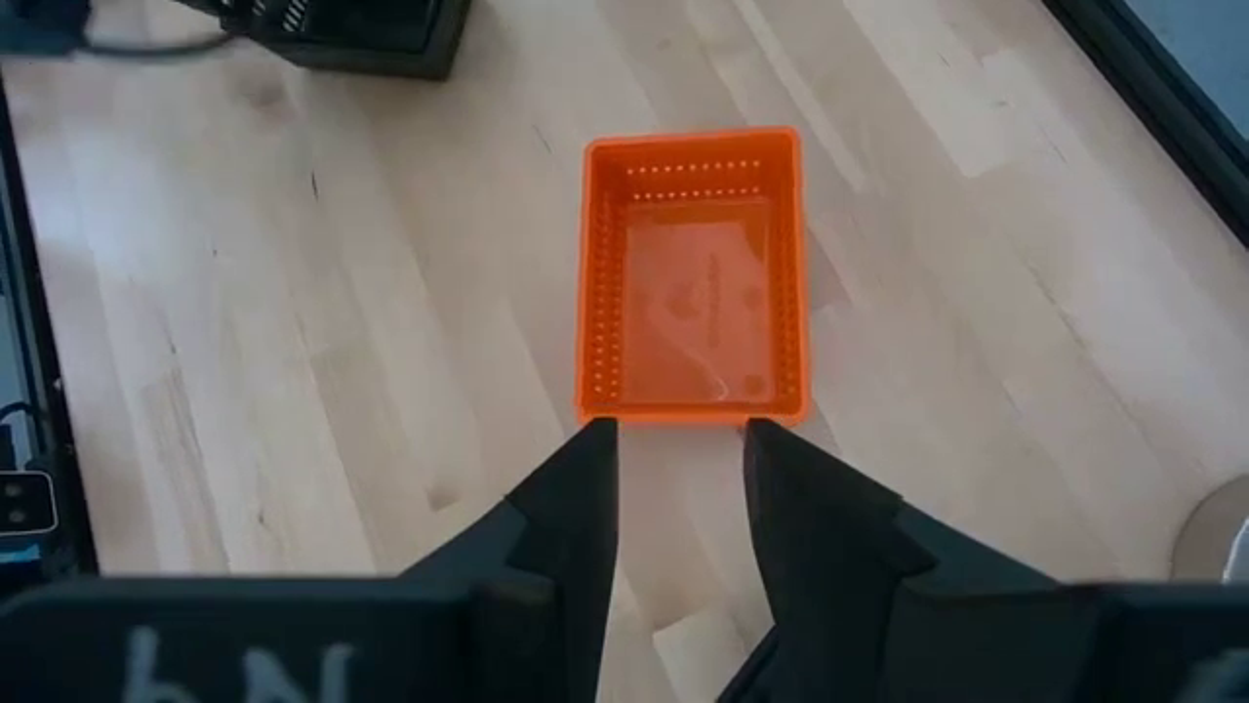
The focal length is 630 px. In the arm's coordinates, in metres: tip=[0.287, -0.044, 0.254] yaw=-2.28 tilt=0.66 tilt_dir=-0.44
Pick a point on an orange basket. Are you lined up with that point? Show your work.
Orange basket: at (691, 323)
Spot straight below the gripper: (735, 503)
Error right in the image ≈ -0.019 m
Error up in the image ≈ 0.101 m
Image right, in the arm's axes = (cos(yaw), sin(yaw)) = (cos(-2.28), sin(-2.28)) = (-0.651, -0.759)
Image up, in the arm's axes = (-sin(yaw), cos(yaw)) = (0.759, -0.651)
Move = error right * image right + error up * image up = -0.019 * (-0.651, -0.759) + 0.101 * (0.759, -0.651) = (0.089, -0.051) m
Goal = tip + move = (0.287, -0.044) + (0.089, -0.051) = (0.376, -0.095) m
Distance to move = sqrt(0.089^2 + (-0.051)^2) = 0.103 m
Lined up (within 0.02 m)? 0.103 >= 0.02, so no
